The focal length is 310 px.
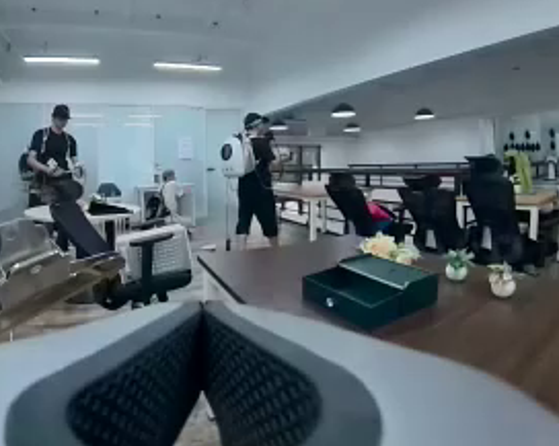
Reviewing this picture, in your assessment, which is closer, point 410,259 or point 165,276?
point 410,259

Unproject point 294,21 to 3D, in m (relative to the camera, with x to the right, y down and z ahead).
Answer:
(0.388, -3.342, 4.578)

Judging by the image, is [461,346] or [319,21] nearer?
[461,346]

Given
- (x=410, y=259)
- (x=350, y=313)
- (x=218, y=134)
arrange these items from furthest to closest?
(x=218, y=134) > (x=410, y=259) > (x=350, y=313)

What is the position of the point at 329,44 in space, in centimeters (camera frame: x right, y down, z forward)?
(83.2, -255.0, 409.6)

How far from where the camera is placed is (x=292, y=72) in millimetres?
4965

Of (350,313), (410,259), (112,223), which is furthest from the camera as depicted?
(112,223)

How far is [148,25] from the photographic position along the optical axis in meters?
4.219

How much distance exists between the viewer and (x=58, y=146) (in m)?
2.522

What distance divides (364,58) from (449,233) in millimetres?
2519

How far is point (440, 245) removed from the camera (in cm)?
246.9

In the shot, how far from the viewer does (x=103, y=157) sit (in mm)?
5050

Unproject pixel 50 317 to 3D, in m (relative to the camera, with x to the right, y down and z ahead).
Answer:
(-1.622, 0.783, 1.916)

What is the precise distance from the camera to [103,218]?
218.2cm

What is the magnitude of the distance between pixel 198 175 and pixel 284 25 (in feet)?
10.959

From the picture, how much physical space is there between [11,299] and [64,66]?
6235 millimetres

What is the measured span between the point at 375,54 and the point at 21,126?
5.868 metres

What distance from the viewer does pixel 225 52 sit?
18.842 ft

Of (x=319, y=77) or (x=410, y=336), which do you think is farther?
(x=319, y=77)

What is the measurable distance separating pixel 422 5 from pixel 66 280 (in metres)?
3.911

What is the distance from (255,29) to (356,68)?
2.322 m

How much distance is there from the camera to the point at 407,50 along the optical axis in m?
3.123

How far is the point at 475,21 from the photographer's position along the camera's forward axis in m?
2.412
